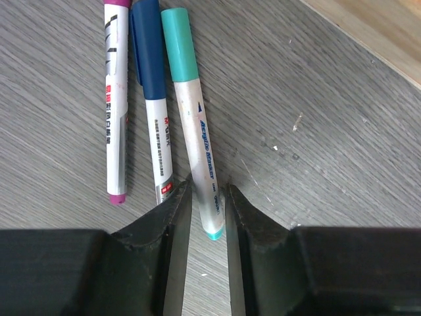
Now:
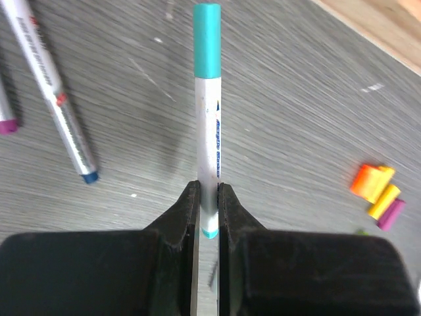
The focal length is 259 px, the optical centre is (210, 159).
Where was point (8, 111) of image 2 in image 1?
[123, 185]
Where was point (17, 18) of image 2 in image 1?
[154, 120]
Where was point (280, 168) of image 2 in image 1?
hidden
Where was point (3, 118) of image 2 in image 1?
[118, 192]
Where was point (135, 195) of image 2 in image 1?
[205, 275]
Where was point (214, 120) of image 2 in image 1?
moved
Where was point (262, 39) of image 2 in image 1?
[393, 166]
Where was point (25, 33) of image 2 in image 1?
[157, 132]
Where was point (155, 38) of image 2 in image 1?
[271, 147]
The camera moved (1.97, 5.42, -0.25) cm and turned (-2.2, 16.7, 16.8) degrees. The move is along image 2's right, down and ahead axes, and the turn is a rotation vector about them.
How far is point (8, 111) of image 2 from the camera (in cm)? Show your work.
In image 1: (123, 185)
Lens distortion: small
Without the rotation = (123, 185) rotated by (2.2, -16.7, -16.8) degrees = (41, 218)
Parallax in y = 218 − 111 = 107 px
Pixels from centre = 218 − 159 = 59 px
Depth = (focal length × move down − pixels from centre × move ahead) / parallax = (259 × 5.42 − 59 × (-0.25)) / 107 = (1403.78 − (-14.75)) / 107 = 1418.53 / 107 = 13.3 cm
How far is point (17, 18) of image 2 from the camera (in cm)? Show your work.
In image 1: (154, 120)
Lens distortion: small
Without the rotation = (154, 120) rotated by (2.2, -16.7, -16.8) degrees = (55, 137)
Parallax in y = 137 − 18 = 119 px
Pixels from centre = 137 − 159 = -22 px
Depth = (focal length × move down − pixels from centre × move ahead) / parallax = (259 × 5.42 − (-22) × (-0.25)) / 119 = (1403.78 − 5.5) / 119 = 1398.28 / 119 = 11.8 cm
